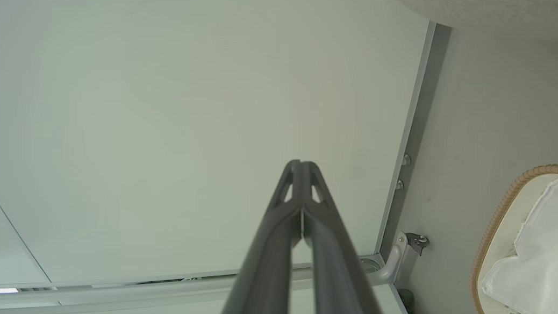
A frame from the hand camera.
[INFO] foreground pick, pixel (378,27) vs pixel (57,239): pixel (378,27)
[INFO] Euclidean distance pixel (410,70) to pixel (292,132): 12.8 inches
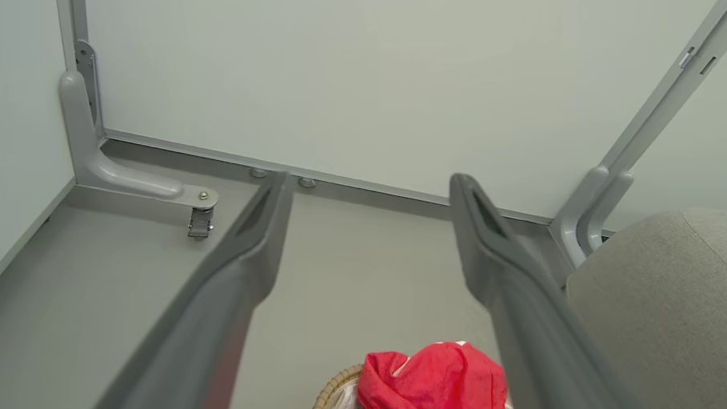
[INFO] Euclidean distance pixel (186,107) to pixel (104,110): 6.1 inches
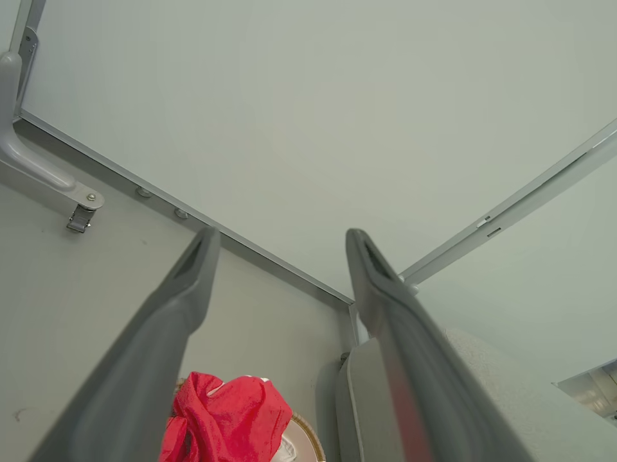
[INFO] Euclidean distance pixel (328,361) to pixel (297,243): 13.4 inches
